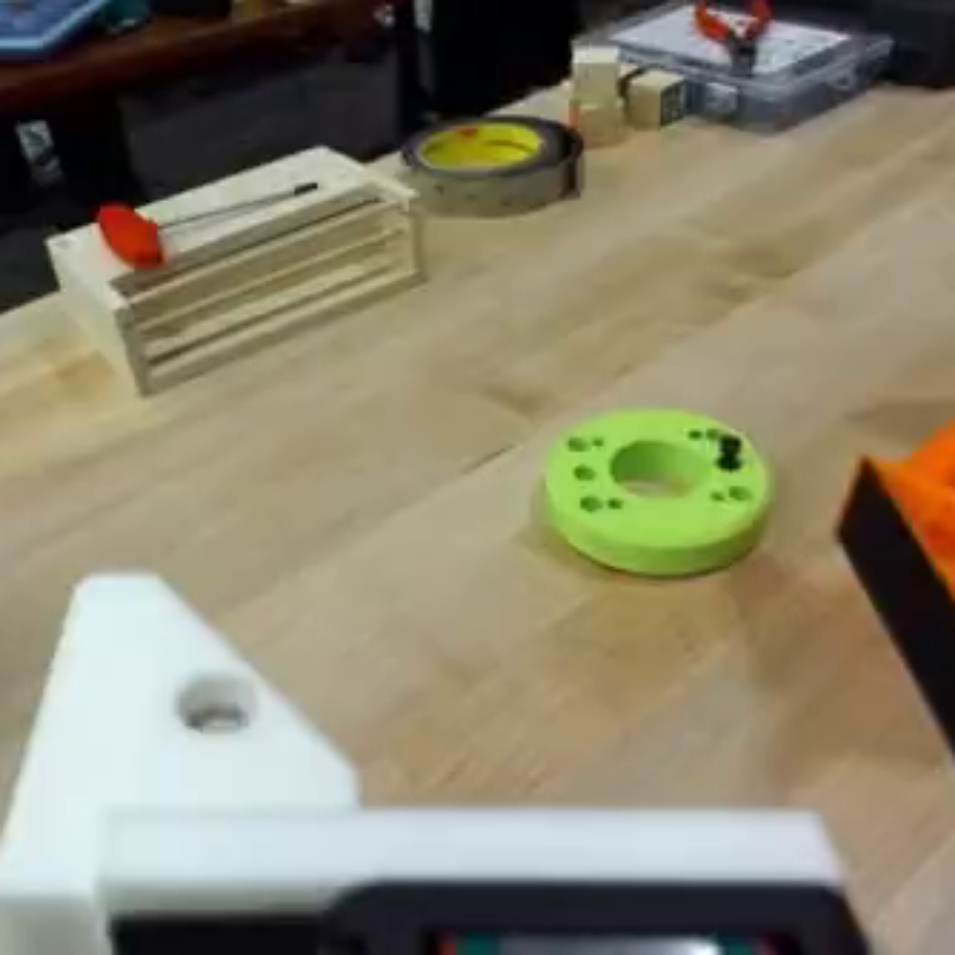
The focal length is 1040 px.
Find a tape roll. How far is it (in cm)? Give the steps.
Location: (493, 167)
Edges: (409, 175), (582, 156)
Size in the image = √((582 − 409)² + (175 − 156)²) = 174 px
Actual size ≈ 11.0 cm
Depth = focal length × actual size ÷ size in the image = 1040 × 11.0 ÷ 174 = 65.7 cm
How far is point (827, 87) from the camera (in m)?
0.713
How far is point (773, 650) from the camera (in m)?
0.366
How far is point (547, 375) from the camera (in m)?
0.515
